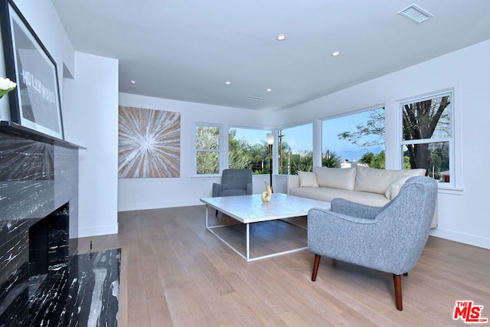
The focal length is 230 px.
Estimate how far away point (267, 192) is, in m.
3.166
